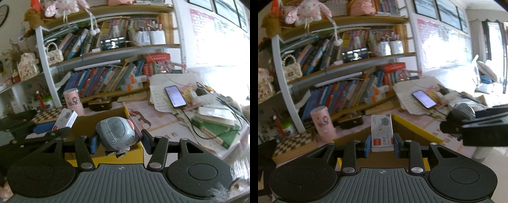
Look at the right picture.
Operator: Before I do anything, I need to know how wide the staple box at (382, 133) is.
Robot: roughly 0.029 metres
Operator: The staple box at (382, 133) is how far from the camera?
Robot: That's 0.150 metres.
